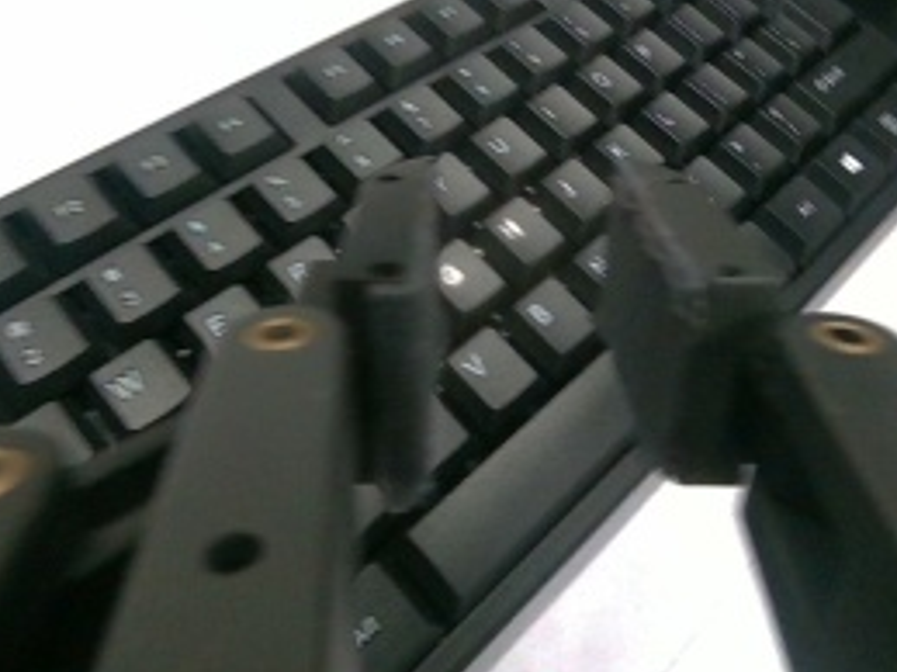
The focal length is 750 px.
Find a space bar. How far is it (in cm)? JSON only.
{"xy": [500, 510], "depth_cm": 13.5}
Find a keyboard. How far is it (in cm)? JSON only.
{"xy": [739, 36], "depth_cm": 21.6}
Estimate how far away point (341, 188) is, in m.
0.17
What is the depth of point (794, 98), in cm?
20.7
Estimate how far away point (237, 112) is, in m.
0.17
